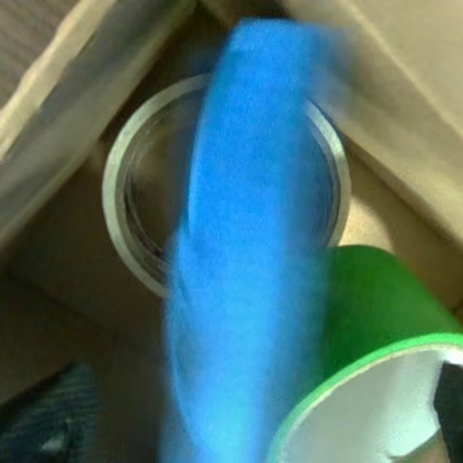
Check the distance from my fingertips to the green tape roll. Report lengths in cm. 4.4 cm
